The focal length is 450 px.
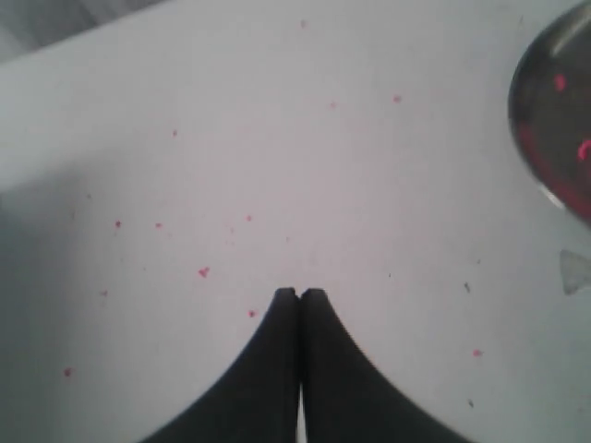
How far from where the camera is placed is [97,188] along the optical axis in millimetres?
477

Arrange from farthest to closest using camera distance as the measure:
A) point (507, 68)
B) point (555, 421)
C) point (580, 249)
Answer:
point (507, 68) > point (580, 249) > point (555, 421)

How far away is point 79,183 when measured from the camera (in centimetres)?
48.8

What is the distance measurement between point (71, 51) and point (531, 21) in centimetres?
55.1

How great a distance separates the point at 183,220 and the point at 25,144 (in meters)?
0.256

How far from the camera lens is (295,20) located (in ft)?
1.721

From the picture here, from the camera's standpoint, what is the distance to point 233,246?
0.401 m

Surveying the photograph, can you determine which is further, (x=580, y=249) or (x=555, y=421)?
(x=580, y=249)

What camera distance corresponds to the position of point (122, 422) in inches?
13.67

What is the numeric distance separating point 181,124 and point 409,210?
26.3 centimetres

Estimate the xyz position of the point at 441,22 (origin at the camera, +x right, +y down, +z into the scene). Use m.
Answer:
(0.150, -0.181, 0.464)

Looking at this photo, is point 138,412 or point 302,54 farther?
point 302,54

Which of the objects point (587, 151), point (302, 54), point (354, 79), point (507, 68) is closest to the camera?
point (587, 151)

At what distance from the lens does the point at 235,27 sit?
0.548 m

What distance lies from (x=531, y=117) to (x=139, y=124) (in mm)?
391

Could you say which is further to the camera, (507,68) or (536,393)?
(507,68)

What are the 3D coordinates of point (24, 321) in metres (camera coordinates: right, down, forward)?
(-0.244, 0.109, 0.417)

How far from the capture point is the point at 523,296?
321 millimetres

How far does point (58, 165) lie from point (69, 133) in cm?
4.5

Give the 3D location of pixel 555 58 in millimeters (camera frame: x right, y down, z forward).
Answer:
(228, -125, 401)

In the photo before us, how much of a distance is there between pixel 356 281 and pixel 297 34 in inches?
11.72

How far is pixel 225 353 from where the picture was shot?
1.160 ft

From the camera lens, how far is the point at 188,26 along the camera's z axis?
0.572 metres
